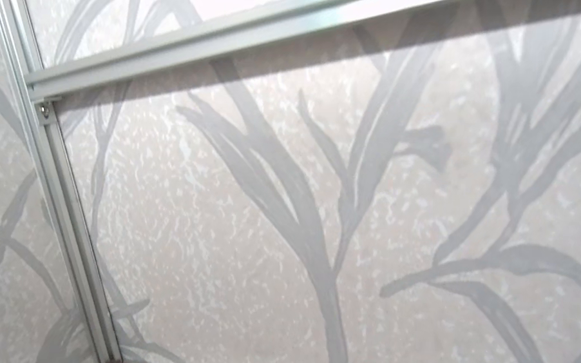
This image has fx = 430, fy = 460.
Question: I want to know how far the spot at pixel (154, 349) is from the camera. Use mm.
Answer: That's 633 millimetres.

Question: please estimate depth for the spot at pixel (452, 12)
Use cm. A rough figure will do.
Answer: The camera is 40 centimetres from the spot at pixel (452, 12).

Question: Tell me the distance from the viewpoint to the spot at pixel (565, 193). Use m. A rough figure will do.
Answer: It's roughly 0.38 metres from the lens.

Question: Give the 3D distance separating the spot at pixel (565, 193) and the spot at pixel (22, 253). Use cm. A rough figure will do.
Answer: I get 64 centimetres.

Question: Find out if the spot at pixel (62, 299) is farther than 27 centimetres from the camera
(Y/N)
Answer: Y

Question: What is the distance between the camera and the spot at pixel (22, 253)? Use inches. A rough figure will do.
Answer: It's roughly 23 inches from the lens.

